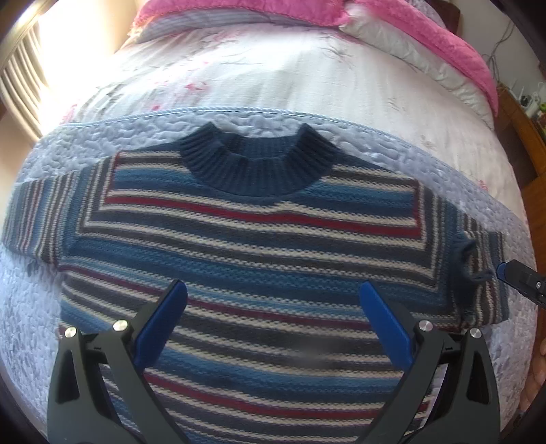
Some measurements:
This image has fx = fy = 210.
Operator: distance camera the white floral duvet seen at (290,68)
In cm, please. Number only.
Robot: 29
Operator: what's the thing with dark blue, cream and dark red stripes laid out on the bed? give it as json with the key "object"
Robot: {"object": "sweater"}
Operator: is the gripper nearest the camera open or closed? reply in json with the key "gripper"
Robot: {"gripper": "open"}
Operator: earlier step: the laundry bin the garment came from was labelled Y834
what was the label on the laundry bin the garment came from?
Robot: it was Y834
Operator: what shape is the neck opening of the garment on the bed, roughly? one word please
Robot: round
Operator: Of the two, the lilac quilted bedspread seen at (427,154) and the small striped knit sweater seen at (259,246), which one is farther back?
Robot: lilac quilted bedspread
